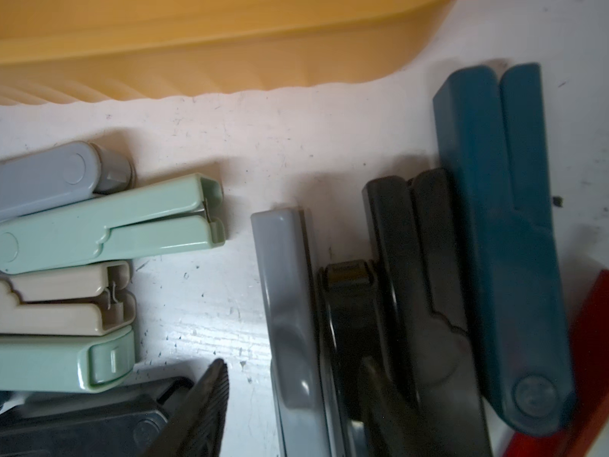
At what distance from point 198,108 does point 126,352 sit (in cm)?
14.3

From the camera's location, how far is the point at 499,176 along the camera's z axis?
108 millimetres

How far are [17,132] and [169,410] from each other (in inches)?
8.95

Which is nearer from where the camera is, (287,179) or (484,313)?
(484,313)

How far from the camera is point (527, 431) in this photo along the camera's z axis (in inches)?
4.16

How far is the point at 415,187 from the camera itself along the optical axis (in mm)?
115

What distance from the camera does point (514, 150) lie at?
0.109 m

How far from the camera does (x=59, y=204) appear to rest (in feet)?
0.462

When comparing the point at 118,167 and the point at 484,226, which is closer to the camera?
the point at 484,226

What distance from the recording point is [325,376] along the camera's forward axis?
0.383ft

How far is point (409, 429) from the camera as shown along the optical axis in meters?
0.069

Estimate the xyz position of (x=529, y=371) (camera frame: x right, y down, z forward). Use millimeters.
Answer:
(88, 52, 105)

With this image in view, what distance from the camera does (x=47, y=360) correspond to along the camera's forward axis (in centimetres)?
13.5

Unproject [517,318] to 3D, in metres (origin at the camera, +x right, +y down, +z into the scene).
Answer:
(0.084, 0.033, 0.106)

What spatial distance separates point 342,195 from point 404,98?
5.7 centimetres

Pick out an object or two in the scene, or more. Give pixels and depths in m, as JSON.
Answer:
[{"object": "grey plier", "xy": [286, 277], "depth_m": 0.110}]

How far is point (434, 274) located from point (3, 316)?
0.782 ft

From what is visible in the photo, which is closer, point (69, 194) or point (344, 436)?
point (344, 436)
